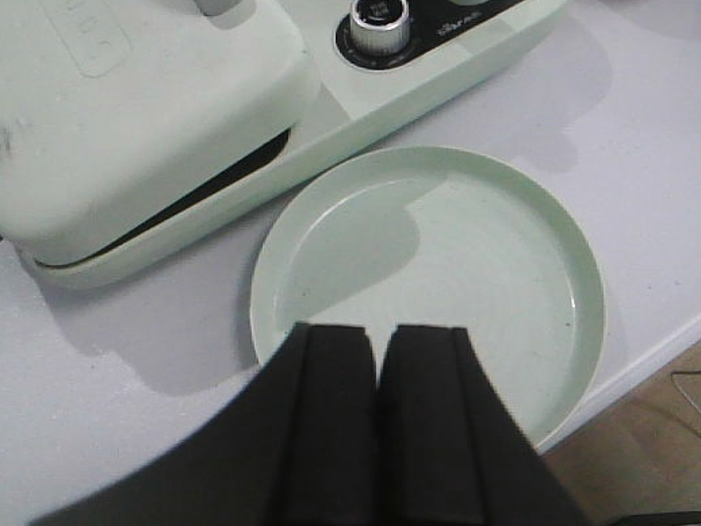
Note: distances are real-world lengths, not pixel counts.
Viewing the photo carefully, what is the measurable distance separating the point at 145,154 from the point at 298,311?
0.383 ft

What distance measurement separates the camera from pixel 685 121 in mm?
404

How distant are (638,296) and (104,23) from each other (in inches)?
12.03

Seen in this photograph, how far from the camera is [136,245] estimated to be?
329 mm

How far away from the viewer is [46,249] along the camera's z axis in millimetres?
302

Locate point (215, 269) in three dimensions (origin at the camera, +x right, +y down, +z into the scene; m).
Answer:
(-0.076, 0.004, 0.382)

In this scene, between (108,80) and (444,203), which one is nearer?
(108,80)

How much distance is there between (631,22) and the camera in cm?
44.1

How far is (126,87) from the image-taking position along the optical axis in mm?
302

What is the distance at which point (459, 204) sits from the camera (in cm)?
38.2

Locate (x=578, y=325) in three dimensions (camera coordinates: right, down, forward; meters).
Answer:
(0.119, 0.032, 0.344)

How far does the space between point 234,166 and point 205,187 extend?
0.060 ft

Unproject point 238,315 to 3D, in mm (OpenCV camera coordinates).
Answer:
(-61, 29, 369)

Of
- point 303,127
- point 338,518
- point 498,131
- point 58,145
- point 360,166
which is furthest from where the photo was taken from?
point 498,131

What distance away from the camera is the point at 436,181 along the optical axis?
1.274 feet

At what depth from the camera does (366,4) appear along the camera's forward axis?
0.355 metres

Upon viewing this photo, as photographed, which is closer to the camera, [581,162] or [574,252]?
[574,252]

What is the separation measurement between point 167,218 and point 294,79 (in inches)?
3.71

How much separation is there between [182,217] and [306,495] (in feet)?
0.889

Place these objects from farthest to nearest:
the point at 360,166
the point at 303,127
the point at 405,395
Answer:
the point at 360,166
the point at 303,127
the point at 405,395

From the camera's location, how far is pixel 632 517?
3.326 feet

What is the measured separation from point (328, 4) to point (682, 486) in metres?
0.967

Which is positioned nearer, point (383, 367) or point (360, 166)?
point (383, 367)
